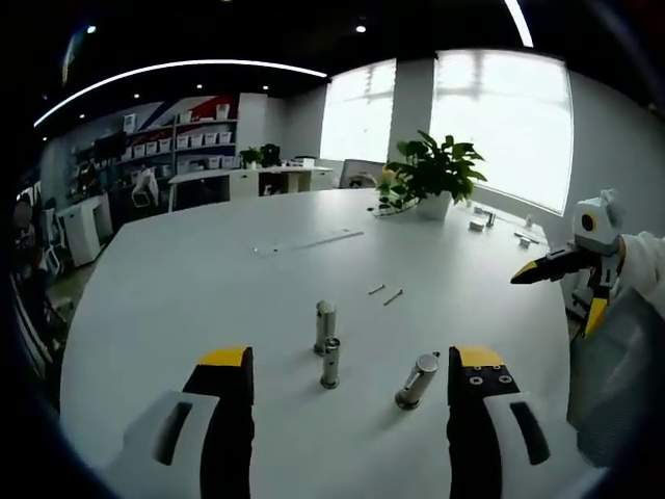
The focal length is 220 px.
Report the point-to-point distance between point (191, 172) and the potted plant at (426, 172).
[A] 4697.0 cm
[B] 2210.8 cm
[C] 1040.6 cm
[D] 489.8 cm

[D]

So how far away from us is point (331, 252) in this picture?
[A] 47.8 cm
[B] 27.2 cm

[A]

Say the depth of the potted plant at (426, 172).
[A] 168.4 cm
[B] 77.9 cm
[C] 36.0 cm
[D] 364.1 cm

[B]

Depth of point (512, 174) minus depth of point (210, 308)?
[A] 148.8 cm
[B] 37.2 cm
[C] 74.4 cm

[A]

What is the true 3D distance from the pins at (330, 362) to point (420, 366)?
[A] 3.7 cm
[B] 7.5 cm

[B]

